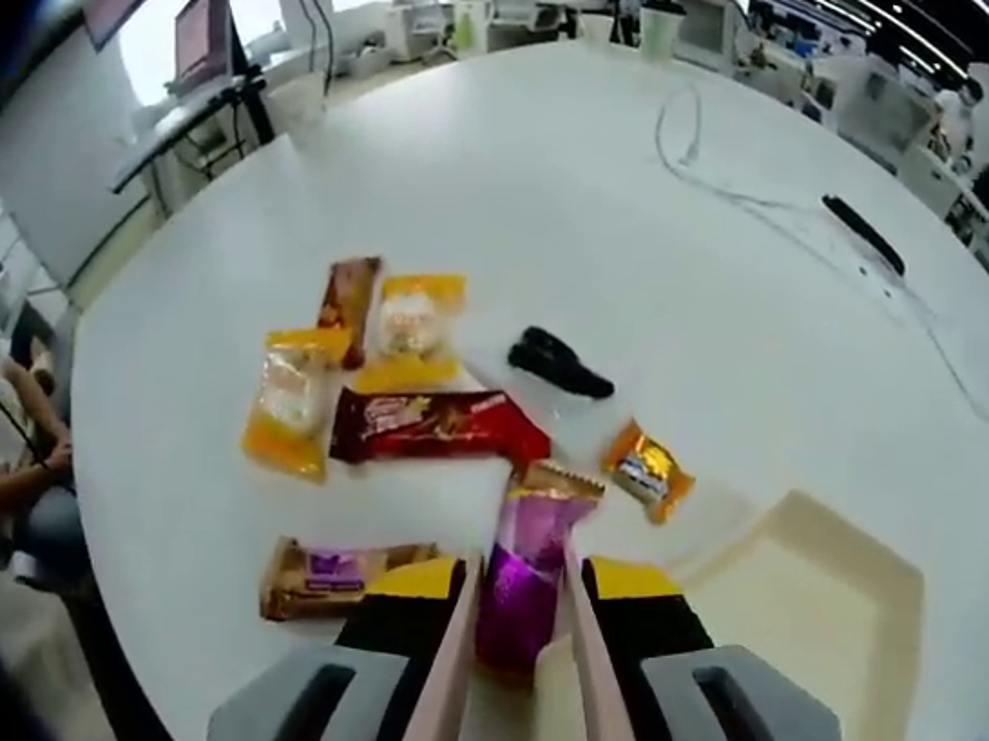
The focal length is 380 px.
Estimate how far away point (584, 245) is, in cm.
22.9
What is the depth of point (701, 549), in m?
0.140
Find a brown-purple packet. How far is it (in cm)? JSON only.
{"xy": [326, 571], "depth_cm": 11.7}
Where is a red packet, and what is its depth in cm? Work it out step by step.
Location: (433, 426)
Endpoints: (439, 456), (441, 393)
Span in pixels = √((441 − 439)² + (456 − 393)²) = 63 px
Physical span ≈ 2.7 cm
Distance = focal length × physical span / span in pixels = 380 × 2.7 / 63 = 16.3 cm
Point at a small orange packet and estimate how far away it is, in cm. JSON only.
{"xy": [649, 471], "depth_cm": 14.9}
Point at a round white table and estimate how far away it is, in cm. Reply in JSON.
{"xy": [537, 151], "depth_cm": 29.5}
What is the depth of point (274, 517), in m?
0.146
